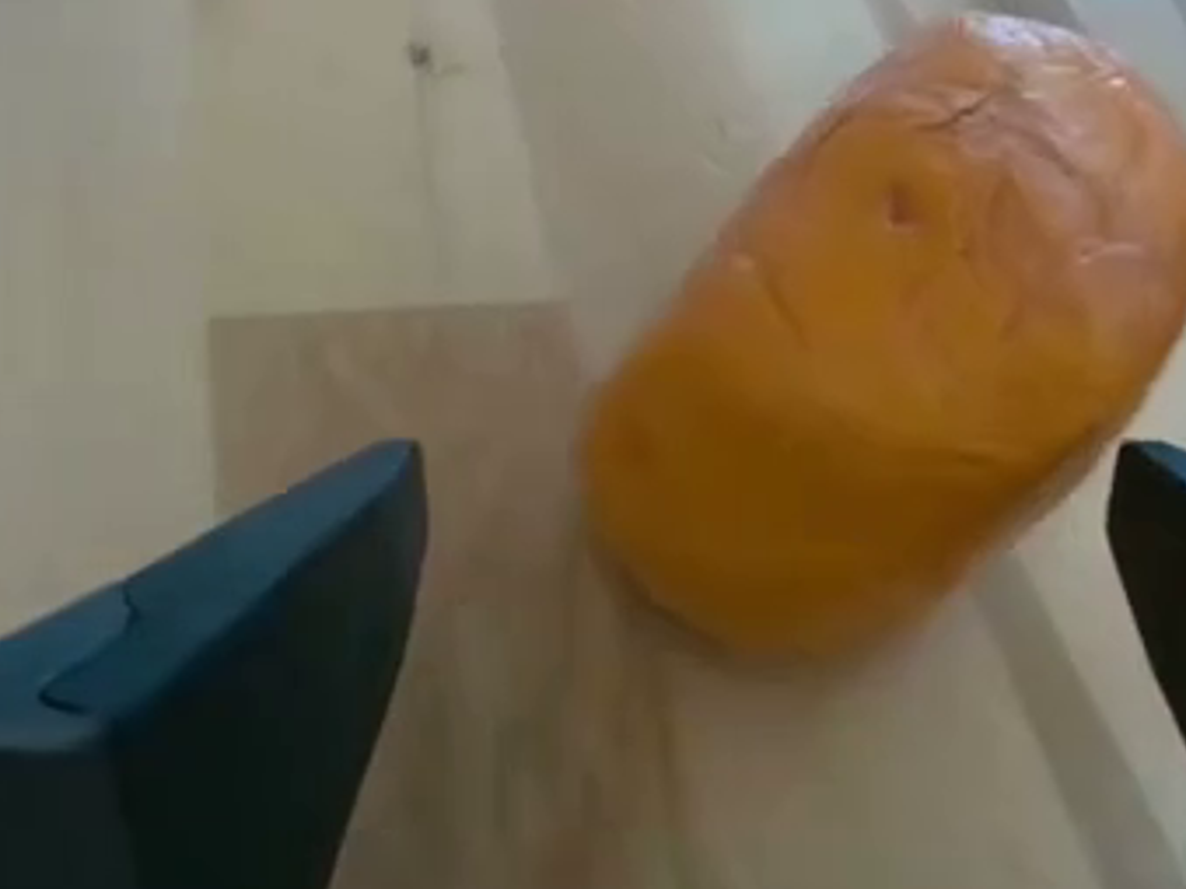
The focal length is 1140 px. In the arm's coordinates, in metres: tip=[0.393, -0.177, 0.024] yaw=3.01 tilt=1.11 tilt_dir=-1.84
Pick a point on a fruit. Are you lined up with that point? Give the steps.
Fruit: pixel (907, 337)
Going straight down, the gripper lands at: (790, 493)
Error right in the picture ≈ 0.004 m
Error up in the picture ≈ 0.005 m
Picture right, in the arm's axes = (cos(yaw), sin(yaw)) = (cos(3.01), sin(3.01)) = (-0.991, 0.131)
Picture up, in the arm's axes = (-sin(yaw), cos(yaw)) = (-0.131, -0.991)
Move = error right × picture right + error up × picture up = 0.004 × (-0.991, 0.131) + 0.005 × (-0.131, -0.991) = (-0.005, -0.004) m
Target = tip + move = (0.393, -0.177) + (-0.005, -0.004) = (0.388, -0.181) m
Length of the move = √((-0.005)² + (-0.004)²) = 0.006 m
Lined up (within 0.02 m)? 0.006 < 0.02, so yes
